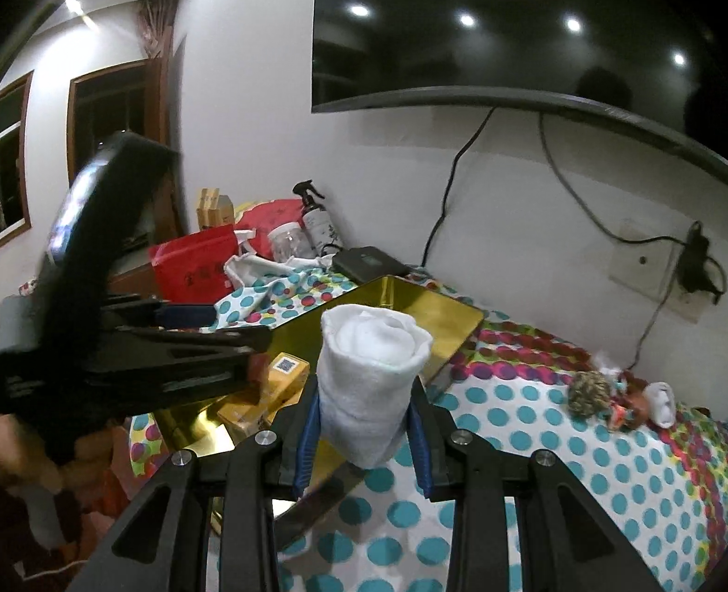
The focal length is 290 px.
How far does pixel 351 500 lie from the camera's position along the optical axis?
0.175 meters

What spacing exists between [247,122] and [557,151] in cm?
88.0

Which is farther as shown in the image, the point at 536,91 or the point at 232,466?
the point at 536,91

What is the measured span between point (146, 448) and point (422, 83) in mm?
506

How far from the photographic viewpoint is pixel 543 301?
0.365 m

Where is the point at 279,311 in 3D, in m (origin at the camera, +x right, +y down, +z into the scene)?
(-0.124, 0.022, 0.407)

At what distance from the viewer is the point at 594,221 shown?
0.905 ft

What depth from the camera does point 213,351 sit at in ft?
0.365

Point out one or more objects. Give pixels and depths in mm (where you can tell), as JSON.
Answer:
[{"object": "rope toy", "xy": [592, 394]}, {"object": "black box", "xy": [369, 264], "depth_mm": 499}, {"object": "rolled white towel", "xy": [371, 371], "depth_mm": 84}, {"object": "clear jar", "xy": [285, 241]}, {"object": "wall socket", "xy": [662, 273]}, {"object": "spray bottle", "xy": [318, 222], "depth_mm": 572}]

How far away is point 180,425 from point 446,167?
1.598 ft

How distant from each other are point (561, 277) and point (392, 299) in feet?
0.822

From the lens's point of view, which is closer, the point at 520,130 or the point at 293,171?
the point at 520,130

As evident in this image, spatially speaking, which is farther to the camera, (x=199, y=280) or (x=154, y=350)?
(x=199, y=280)

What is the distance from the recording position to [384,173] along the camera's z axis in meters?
0.495

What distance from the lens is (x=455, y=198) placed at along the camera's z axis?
419 mm

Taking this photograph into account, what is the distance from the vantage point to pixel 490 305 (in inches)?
16.98

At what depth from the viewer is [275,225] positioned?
0.598 m

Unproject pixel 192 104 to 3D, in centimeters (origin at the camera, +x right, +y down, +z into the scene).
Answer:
(-94.0, -107.8, 111.3)
